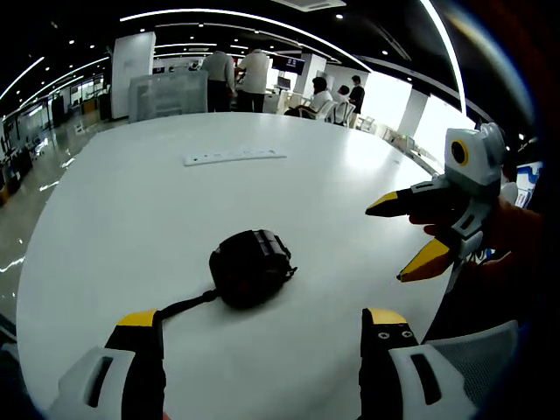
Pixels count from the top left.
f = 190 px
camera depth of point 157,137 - 0.499 m
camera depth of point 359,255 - 0.292 m
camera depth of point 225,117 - 0.741 m
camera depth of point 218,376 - 0.137 m
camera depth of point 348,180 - 0.493 m
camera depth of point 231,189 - 0.354 m
